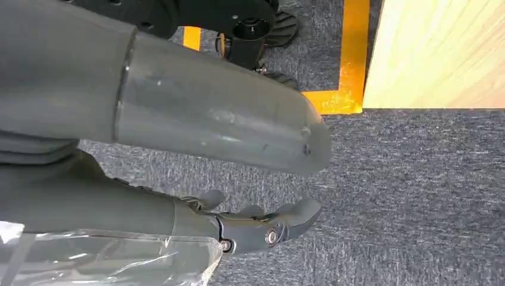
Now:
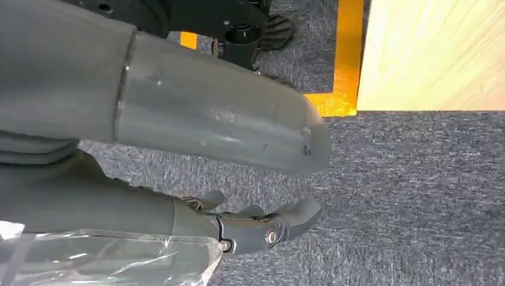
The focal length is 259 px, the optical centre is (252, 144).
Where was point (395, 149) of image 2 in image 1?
[401, 147]
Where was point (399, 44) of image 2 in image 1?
[411, 39]
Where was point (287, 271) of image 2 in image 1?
[292, 270]
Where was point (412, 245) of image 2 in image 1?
[418, 244]
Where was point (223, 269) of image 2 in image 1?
[226, 267]
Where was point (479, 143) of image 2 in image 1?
[487, 141]
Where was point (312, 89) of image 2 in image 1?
[318, 86]
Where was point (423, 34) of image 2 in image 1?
[437, 28]
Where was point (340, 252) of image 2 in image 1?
[345, 250]
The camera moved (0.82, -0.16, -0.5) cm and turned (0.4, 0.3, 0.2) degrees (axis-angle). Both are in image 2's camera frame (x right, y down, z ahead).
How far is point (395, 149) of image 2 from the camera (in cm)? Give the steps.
Match in image 1: (401, 147)
Lens distortion: small
Corrected for the turn = (401, 147) rotated by (-0.4, -0.3, -0.2) degrees = (399, 148)
Shift in x = 399 - 395 = 4 px, too small to triangulate
Depth by eye ≈ 60.8 cm
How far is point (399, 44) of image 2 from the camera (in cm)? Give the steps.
Match in image 1: (411, 39)
Lens distortion: small
Corrected for the turn = (411, 39) rotated by (-0.4, -0.3, -0.2) degrees = (408, 41)
Shift in x = 408 - 399 = 9 px, too small to triangulate
Depth by eye ≈ 31.0 cm
